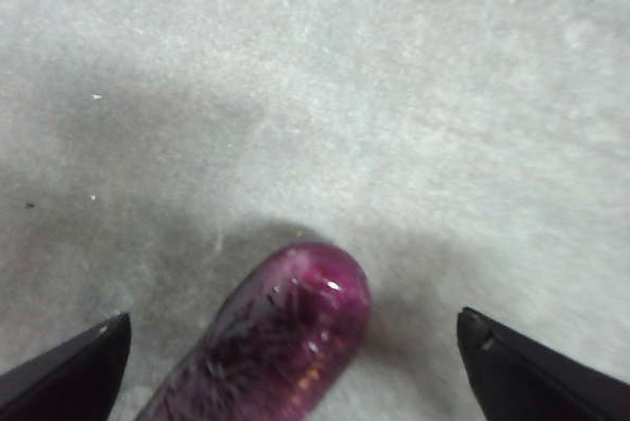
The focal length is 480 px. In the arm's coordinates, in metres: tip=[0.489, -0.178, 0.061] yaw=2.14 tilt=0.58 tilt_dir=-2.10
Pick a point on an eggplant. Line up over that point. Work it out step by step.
Eggplant: pixel (266, 388)
Where the gripper would land: (308, 324)
Offset right in the image ≈ -0.013 m
Offset up in the image ≈ -0.019 m
Image right, in the arm's axes = (cos(yaw), sin(yaw)) = (cos(2.14), sin(2.14)) = (-0.539, 0.842)
Image up, in the arm's axes = (-sin(yaw), cos(yaw)) = (-0.842, -0.539)
Move = offset right · image right + offset up · image up = -0.013 · (-0.539, 0.842) + (-0.019) · (-0.842, -0.539) = (0.023, -0.001) m
Target = tip + move = (0.489, -0.178) + (0.023, -0.001) = (0.512, -0.179) m
Distance to move = √(0.023² + (-0.001)²) = 0.023 m
Already lined up (within 0.02 m)? 0.023 ≥ 0.02, so no
